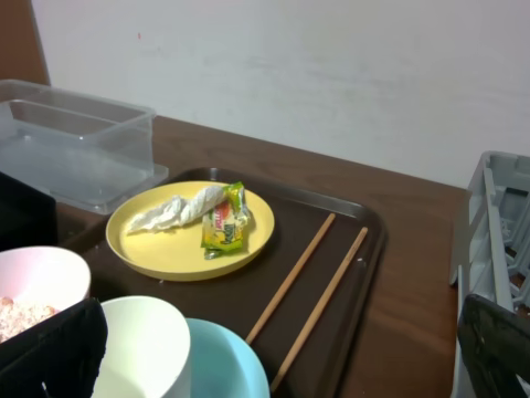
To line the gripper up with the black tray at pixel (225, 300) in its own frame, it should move 0.047 meters to the left and 0.153 meters down.
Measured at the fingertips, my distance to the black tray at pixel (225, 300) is 0.248 meters.
